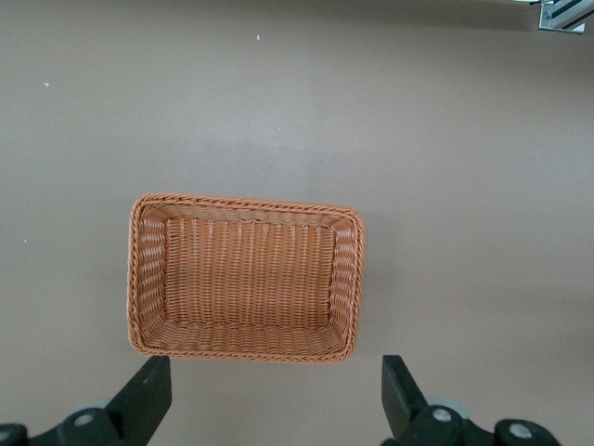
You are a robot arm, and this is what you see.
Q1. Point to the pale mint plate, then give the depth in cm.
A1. No pale mint plate in this image

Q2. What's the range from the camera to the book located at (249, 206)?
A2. No book in this image

